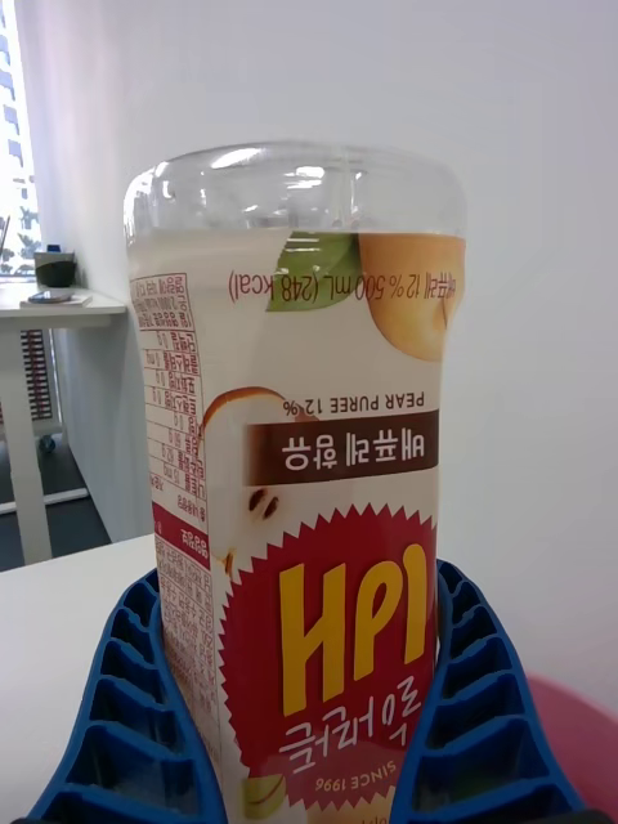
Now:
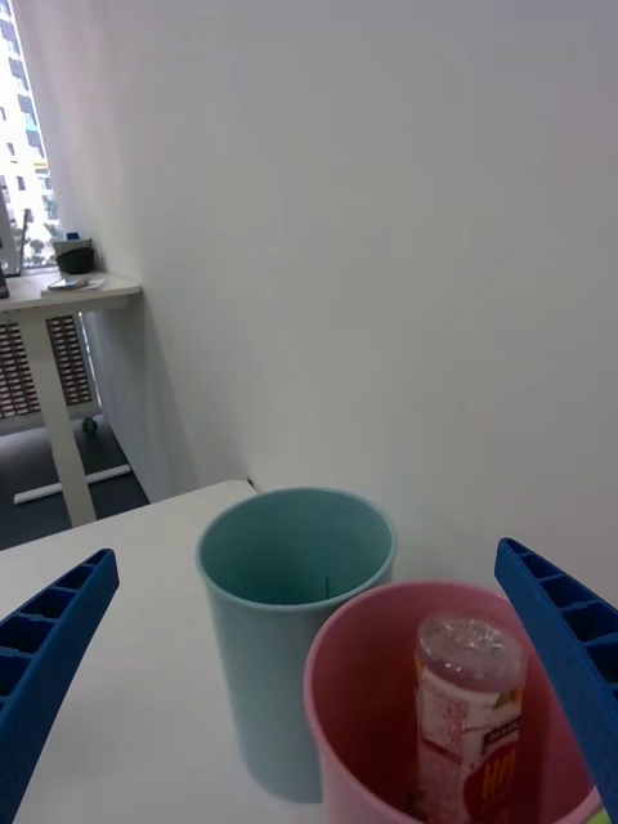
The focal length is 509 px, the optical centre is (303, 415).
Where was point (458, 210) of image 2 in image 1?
[521, 264]
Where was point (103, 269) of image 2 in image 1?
[85, 285]
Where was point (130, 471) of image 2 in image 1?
[88, 496]
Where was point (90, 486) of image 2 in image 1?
[47, 507]
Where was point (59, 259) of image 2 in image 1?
[38, 270]
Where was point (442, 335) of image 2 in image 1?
[487, 390]
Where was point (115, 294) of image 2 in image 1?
[97, 312]
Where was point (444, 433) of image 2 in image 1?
[480, 493]
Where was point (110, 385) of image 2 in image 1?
[75, 404]
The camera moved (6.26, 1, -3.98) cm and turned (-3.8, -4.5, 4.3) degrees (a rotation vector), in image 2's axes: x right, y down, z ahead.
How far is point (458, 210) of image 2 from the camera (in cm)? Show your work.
In image 1: (521, 264)
Lens distortion: small
Without the rotation = (521, 264) rotated by (3.8, 4.5, -4.3) degrees = (562, 201)
Shift in x = 562 - 458 = 104 px
Pixels from centre = 562 - 303 = 259 px
Depth = (focal length × move right - pixels from centre × move ahead) / shift = (509 × 6.26 - 259 × (-3.98)) / 104 = (3186.34 - (-1030.82)) / 104 = 4217.16 / 104 = 40.5 cm
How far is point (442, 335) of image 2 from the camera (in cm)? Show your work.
In image 1: (487, 390)
Lens distortion: small
Without the rotation = (487, 390) rotated by (3.8, 4.5, -4.3) degrees = (531, 339)
Shift in x = 531 - 442 = 89 px
Pixels from centre = 531 - 303 = 228 px
Depth = (focal length × move right - pixels from centre × move ahead) / shift = (509 × 6.26 - 228 × (-3.98)) / 89 = (3186.34 - (-907.44)) / 89 = 4093.78 / 89 = 46.0 cm
